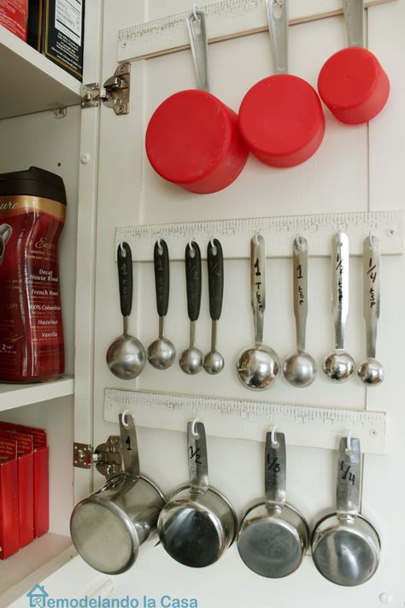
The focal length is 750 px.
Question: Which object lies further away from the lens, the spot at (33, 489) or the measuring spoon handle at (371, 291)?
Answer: spot at (33, 489)

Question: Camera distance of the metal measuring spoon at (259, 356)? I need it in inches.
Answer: 28.9

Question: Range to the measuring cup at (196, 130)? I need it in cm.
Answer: 72.7

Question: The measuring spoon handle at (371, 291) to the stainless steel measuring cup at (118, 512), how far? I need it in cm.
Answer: 32.7

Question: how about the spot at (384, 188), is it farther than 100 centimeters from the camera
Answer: no

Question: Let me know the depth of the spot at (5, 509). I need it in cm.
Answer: 79.7

